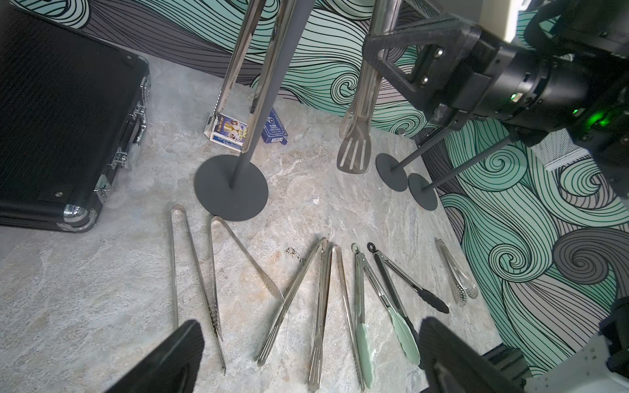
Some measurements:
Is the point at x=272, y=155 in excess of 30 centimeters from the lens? yes
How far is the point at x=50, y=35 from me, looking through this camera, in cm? 34.2 centimeters
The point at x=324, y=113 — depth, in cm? 70.0 centimeters
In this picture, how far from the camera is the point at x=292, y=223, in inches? 18.9 inches
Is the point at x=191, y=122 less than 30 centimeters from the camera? no
